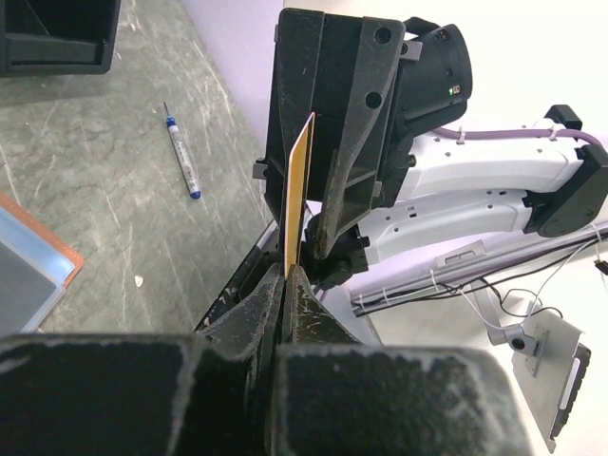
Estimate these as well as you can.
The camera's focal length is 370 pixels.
Looking from the camera, how much further away is the surface at (408, 295) than the surface at (360, 137), in cm?
62.8 centimeters

If you measured straight from the surface at (225, 192) to the surface at (381, 38) with a ruler, what would you get, in cm?
36.7 centimeters

Judging by depth only, is the surface at (181, 328) nearer to the viewer than the surface at (381, 38)?
no

Checking: how far is the surface at (210, 332) from my camera right now, in cm?
8.1 centimeters

Camera-to-surface at (559, 150) range, in cm?
35.4 centimeters

How far back from the lens is the surface at (225, 192), in cm?
51.3 centimeters

Give the 3D distance separating the surface at (360, 137) and the surface at (181, 328). I need it in cm.
26.2 centimeters

